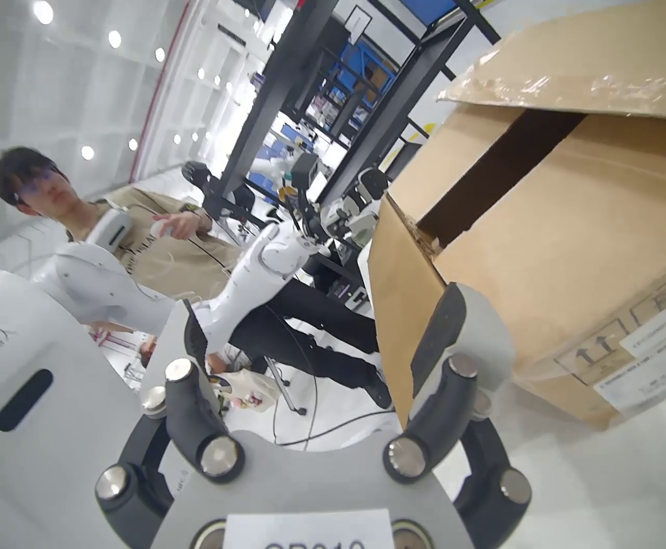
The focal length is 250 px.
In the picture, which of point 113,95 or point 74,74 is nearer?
point 74,74

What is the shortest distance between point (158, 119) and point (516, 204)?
20.085 ft

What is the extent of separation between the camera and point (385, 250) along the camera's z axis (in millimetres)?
298

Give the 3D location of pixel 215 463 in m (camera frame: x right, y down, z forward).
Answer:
(-0.025, 0.041, 0.053)

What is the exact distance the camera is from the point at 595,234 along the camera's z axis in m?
0.123

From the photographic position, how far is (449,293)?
95 millimetres

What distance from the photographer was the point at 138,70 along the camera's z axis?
3.903m

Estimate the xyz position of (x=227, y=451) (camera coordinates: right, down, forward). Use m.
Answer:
(-0.023, 0.040, 0.055)

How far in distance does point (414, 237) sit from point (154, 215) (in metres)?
0.901

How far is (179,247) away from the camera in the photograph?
0.834 metres

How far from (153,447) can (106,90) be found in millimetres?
5728

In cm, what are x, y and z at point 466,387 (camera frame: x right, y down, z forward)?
(3.9, 3.2, 7.0)

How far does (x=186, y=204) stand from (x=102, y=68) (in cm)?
467.7

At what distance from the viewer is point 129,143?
4.571 meters

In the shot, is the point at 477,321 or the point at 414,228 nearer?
the point at 477,321

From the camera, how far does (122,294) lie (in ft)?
1.612

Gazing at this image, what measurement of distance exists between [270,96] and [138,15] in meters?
5.104

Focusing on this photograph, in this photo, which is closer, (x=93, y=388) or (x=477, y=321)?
(x=477, y=321)

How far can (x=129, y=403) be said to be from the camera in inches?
12.70

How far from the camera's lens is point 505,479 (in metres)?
0.063

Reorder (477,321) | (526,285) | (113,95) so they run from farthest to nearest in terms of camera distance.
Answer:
(113,95), (526,285), (477,321)

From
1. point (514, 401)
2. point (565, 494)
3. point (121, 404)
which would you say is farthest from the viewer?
point (121, 404)

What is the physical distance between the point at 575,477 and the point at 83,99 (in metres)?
5.651
